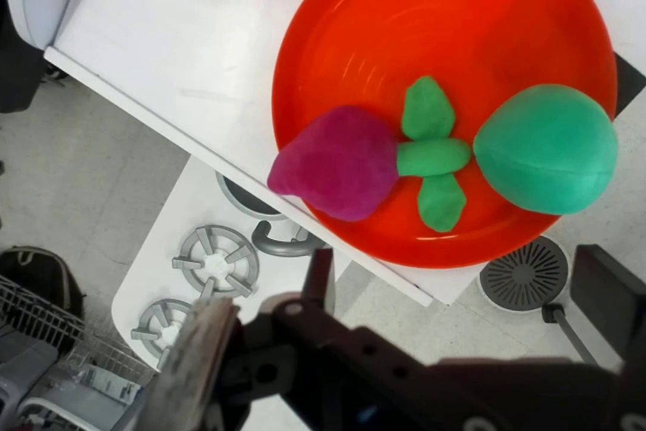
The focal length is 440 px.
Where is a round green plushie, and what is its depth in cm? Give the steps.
Position in the image: (547, 149)
Edge pixels: (503, 104), (597, 197)
Size in the image = sqrt((597 - 503)**2 + (197 - 104)**2) = 132 px
True size ~ 6.4 cm
Distance = focal length * true size / size in the image = 440 * 6.4 / 132 = 21.3 cm
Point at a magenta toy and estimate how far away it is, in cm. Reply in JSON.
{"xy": [347, 167], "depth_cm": 22.4}
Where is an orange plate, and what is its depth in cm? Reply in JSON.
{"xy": [436, 41], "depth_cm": 24.1}
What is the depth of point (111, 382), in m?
1.22
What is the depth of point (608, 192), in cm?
108.2
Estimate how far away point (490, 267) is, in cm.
116.0
